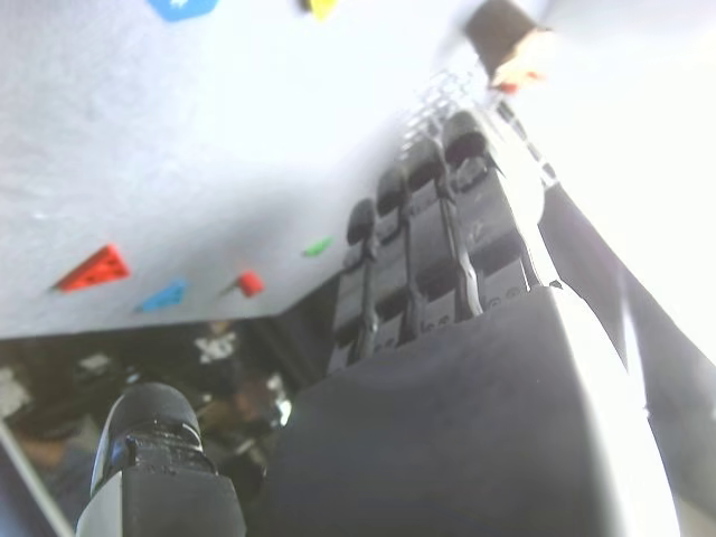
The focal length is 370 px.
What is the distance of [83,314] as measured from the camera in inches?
13.69

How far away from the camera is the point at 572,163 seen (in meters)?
0.546

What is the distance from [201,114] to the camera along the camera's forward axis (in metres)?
0.231

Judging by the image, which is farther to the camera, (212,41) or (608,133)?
(608,133)

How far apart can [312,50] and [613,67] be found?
1.280ft

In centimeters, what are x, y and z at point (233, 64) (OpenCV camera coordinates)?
(-8.7, -12.8, 21.3)

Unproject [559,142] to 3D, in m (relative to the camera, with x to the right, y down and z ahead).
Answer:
(0.260, -0.210, 0.540)

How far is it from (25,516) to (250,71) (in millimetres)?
595

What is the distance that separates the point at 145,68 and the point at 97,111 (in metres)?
0.033

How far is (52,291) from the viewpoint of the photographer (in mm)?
285

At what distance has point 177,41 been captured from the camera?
17.9 cm

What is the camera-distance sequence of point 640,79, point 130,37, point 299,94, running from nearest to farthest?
1. point 130,37
2. point 299,94
3. point 640,79

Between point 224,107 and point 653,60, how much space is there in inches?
18.18

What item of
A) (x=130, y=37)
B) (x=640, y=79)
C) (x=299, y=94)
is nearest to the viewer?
(x=130, y=37)

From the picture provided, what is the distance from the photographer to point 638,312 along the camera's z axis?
27.31 inches

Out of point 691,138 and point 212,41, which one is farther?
point 691,138

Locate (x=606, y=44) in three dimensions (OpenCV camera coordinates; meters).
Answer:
(0.261, -0.281, 0.423)

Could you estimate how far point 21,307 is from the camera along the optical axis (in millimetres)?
276

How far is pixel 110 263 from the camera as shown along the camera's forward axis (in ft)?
0.958

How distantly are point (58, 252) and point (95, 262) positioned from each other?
30 millimetres

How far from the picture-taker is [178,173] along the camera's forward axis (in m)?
0.265

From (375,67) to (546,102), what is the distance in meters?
0.329

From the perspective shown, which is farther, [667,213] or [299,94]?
[667,213]
